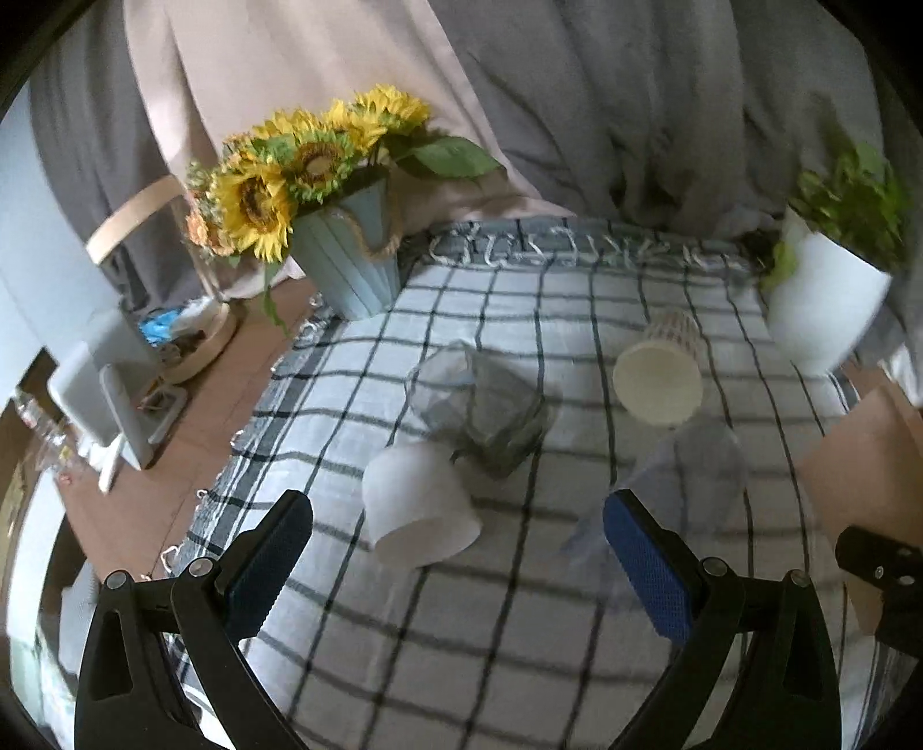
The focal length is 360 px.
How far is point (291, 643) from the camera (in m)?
0.189
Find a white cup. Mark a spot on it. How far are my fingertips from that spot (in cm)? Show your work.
Where the fingertips would meet: at (456, 484), depth ≈ 13.1 cm
White cup: at (421, 519), depth ≈ 17.8 cm
Ahead = object depth − fingertip depth = 17.8 − 13.1 = 4.7 cm
Right of the fingertips ≈ -1.9 cm
Down from the fingertips ≈ 3.3 cm
Distance = √(ahead² + right² + down²) = √(4.7² + (-1.9)² + 3.3²) = 6.0 cm
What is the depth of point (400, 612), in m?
0.201
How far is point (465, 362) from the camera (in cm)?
26.7
